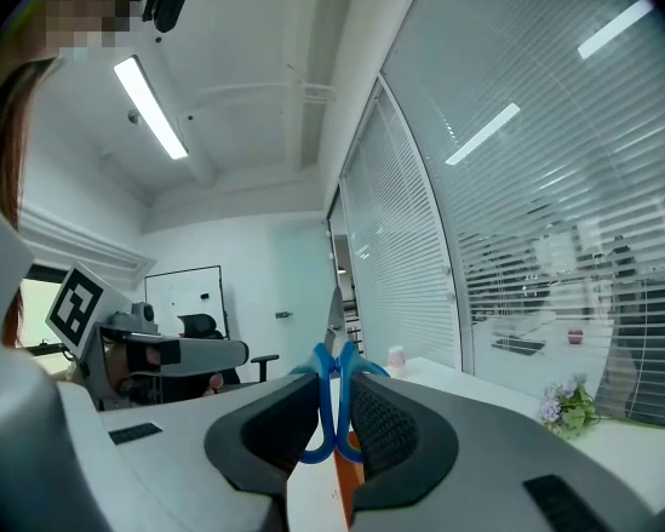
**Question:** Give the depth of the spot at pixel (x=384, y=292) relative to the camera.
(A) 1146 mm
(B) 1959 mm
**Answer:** A

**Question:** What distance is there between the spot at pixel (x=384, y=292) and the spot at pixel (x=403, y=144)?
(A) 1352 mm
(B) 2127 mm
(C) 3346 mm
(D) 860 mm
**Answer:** D

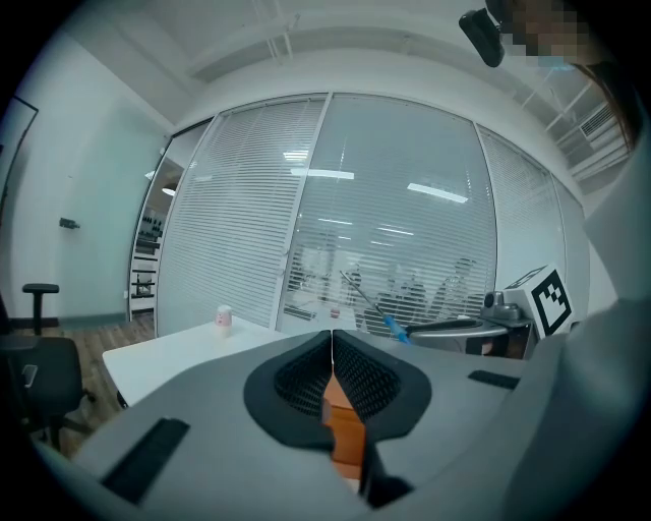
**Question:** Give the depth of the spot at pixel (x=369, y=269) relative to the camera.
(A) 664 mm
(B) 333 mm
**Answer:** A

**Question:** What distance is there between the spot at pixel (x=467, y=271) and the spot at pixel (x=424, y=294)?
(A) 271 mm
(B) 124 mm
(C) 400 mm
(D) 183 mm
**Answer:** A

